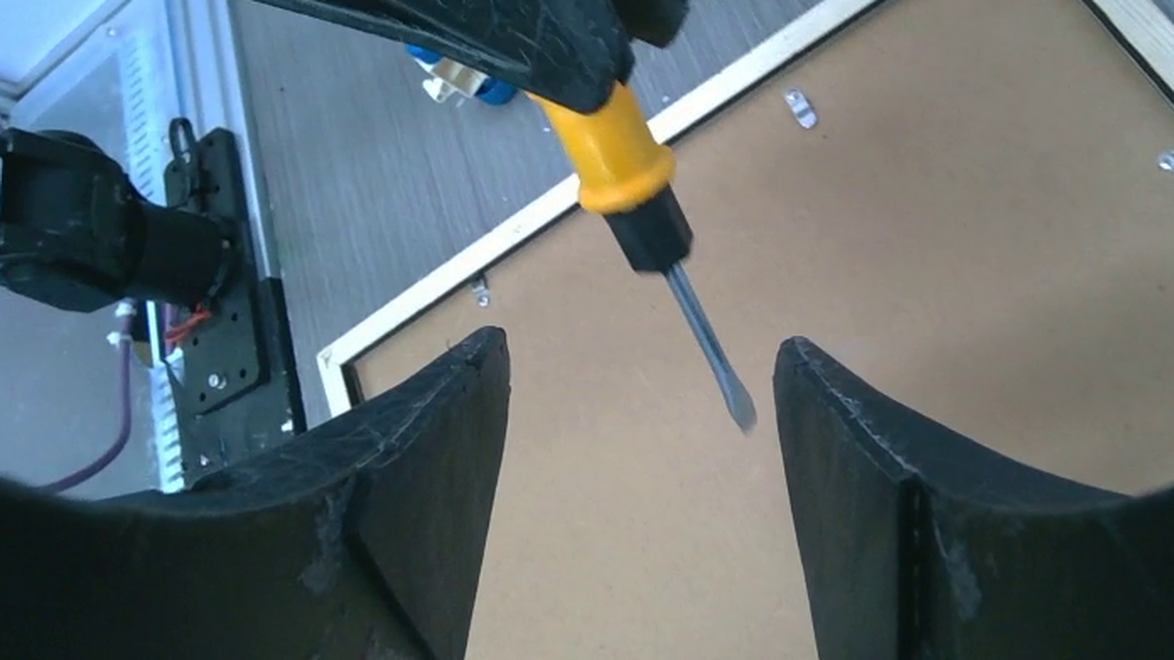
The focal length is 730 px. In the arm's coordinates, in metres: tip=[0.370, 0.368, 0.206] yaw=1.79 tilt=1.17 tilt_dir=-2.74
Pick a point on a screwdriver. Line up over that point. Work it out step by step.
Screwdriver: at (624, 166)
Spot straight below the gripper: (809, 408)
Error right in the image ≈ 0.012 m, after correcting for the viewing angle (in raw pixels, the point is left of the landing spot)
Error up in the image ≈ 0.025 m
Image right, in the arm's axes = (cos(yaw), sin(yaw)) = (cos(1.79), sin(1.79)) = (-0.217, 0.976)
Image up, in the arm's axes = (-sin(yaw), cos(yaw)) = (-0.976, -0.217)
Move = error right * image right + error up * image up = 0.012 * (-0.217, 0.976) + 0.025 * (-0.976, -0.217) = (-0.027, 0.006) m
New position = tip + move = (0.370, 0.368) + (-0.027, 0.006) = (0.343, 0.374) m
Length of the move = sqrt((-0.027)^2 + 0.006^2) = 0.028 m
Lined up before the move (within 0.02 m)? 0.028 >= 0.02, so no
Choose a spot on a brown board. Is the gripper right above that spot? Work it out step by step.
Brown board: at (1066, 292)
Spot straight below the gripper: (809, 408)
Error right in the image ≈ 0.101 m
Error up in the image ≈ 0.040 m
Image right, in the arm's axes = (cos(yaw), sin(yaw)) = (cos(1.79), sin(1.79)) = (-0.217, 0.976)
Image up, in the arm's axes = (-sin(yaw), cos(yaw)) = (-0.976, -0.217)
Move = error right * image right + error up * image up = 0.101 * (-0.217, 0.976) + 0.040 * (-0.976, -0.217) = (-0.061, 0.090) m
New position = tip + move = (0.370, 0.368) + (-0.061, 0.090) = (0.309, 0.458) m
Length of the move = sqrt((-0.061)^2 + 0.090^2) = 0.109 m
Lined up (within 0.02 m)? 0.109 >= 0.02, so no
